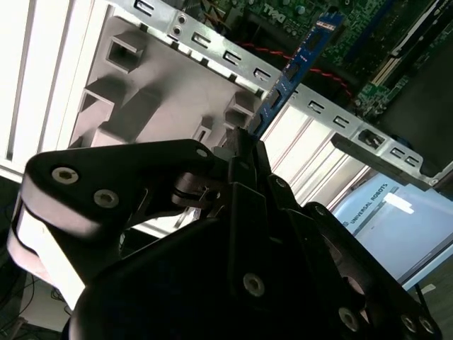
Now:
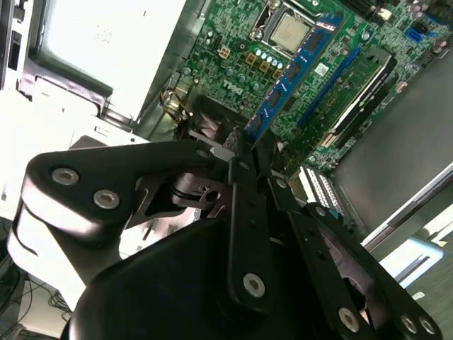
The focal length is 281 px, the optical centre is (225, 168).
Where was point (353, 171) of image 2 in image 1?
[407, 111]
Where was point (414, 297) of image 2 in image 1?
[423, 290]
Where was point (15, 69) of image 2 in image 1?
out of view
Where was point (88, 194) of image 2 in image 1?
on the gripper
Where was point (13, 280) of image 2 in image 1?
[15, 271]
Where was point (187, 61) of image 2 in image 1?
out of view
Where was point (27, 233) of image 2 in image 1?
on the gripper
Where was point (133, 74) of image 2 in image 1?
out of view
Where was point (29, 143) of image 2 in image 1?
[39, 87]
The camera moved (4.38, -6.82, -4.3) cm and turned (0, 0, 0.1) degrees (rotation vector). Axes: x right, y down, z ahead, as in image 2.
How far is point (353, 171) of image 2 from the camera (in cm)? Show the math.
Match in image 1: (407, 111)
Lens distortion: small
With the camera's turn undone = (407, 111) rotated by (0, 0, -0.1) degrees = (407, 111)
Parallax in y = 111 - 171 = -60 px
Pixels from centre = 111 - 168 = -57 px
Depth = (focal length × move down - pixels from centre × move ahead) / parallax = (281 × (-6.82) - (-57) × (-4.3)) / (-60) = (-1916.42 - 245.1) / (-60) = -2161.52 / (-60) = 36.0 cm
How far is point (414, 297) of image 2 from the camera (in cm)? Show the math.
Match in image 1: (423, 290)
Lens distortion: small
With the camera's turn undone = (423, 290) rotated by (0, 0, -0.1) degrees = (423, 290)
Parallax in x = 423 - 414 = 9 px, too small to triangulate
Estimated depth ≈ 192.3 cm
